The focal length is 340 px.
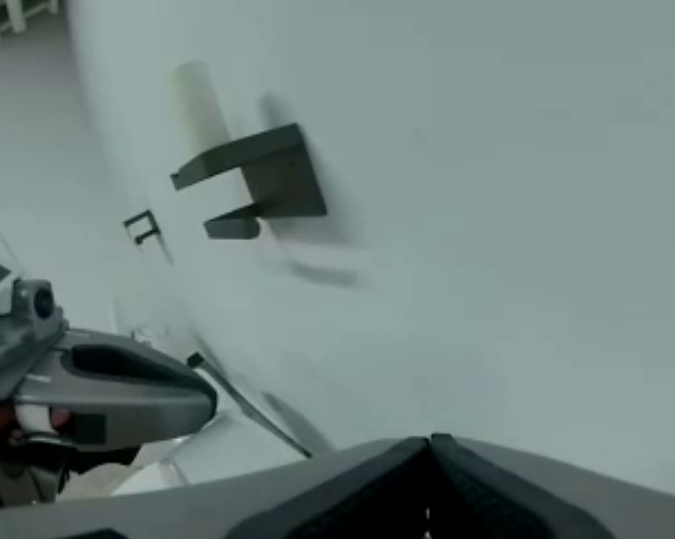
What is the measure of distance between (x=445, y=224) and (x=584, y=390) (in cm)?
17.0

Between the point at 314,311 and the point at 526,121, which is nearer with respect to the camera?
the point at 526,121

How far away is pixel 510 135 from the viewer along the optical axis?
17.0 centimetres

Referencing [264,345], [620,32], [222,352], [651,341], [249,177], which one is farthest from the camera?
[222,352]

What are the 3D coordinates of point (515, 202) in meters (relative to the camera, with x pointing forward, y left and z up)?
(0.188, -0.109, 0.043)

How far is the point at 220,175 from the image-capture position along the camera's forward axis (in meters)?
0.54

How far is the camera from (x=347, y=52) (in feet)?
0.77

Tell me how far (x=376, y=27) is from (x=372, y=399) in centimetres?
47.9

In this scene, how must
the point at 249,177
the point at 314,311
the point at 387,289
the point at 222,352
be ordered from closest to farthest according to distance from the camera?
the point at 387,289, the point at 249,177, the point at 314,311, the point at 222,352

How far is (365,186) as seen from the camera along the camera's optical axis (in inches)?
11.44

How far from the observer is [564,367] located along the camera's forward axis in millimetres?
211

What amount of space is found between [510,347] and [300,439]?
117.1 centimetres

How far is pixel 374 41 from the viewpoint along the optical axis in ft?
0.70

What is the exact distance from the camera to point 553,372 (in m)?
0.22

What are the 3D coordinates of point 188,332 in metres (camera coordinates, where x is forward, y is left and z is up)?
(2.143, 0.947, -0.386)

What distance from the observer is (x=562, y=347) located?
20.6cm

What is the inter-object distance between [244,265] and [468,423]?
473 millimetres

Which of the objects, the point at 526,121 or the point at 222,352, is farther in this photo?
the point at 222,352

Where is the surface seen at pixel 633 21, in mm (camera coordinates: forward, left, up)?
(94, -125, 117)

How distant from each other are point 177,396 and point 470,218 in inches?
8.37

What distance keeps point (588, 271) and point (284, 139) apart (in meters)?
0.28

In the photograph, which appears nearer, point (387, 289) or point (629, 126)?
point (629, 126)

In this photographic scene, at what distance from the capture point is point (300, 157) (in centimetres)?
34.0
